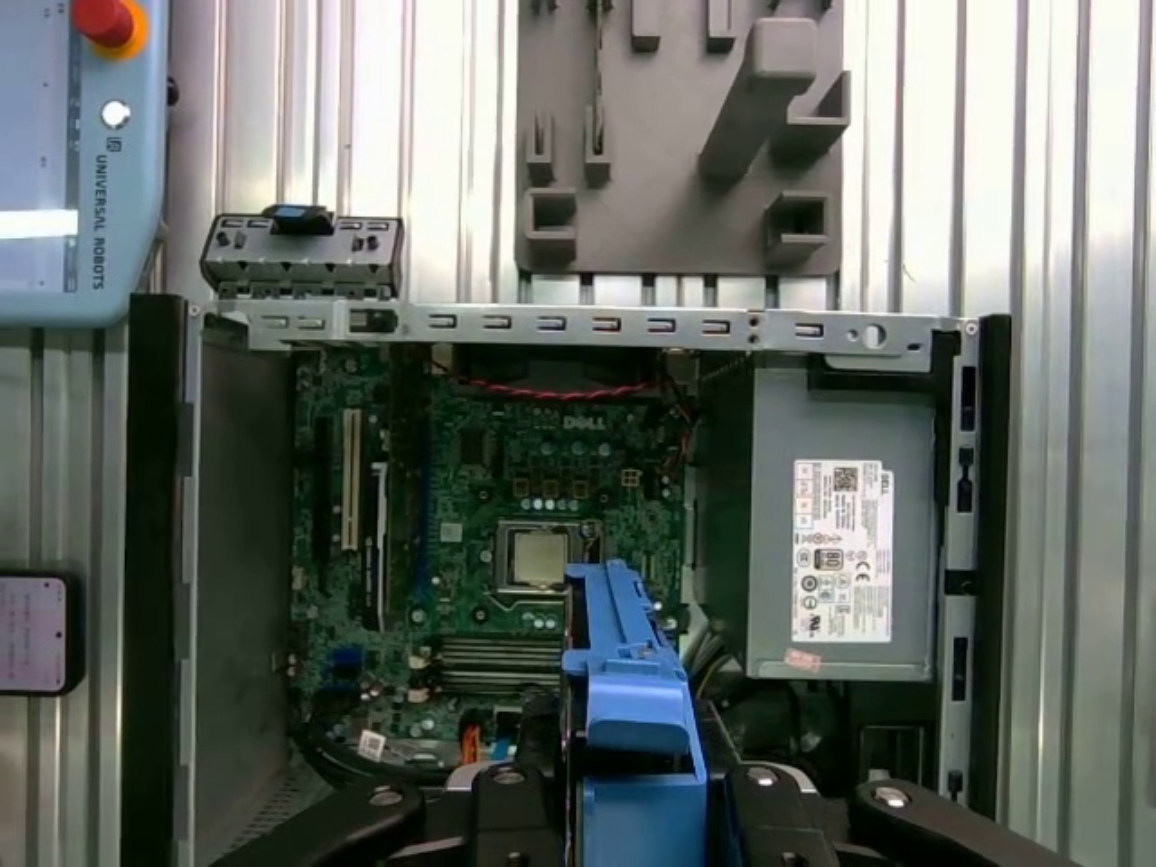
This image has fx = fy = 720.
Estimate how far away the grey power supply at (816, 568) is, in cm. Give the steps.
True size ≈ 12.3 cm
Edges: (814, 676), (821, 387)
Apparent size = √((821 - 814)² + (676 - 387)²) = 289 px
Depth = focal length × true size / apparent size = 720 × 12.3 / 289 = 30.6 cm
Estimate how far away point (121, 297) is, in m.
0.418
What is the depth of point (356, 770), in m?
0.374
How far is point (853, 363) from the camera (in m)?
0.288
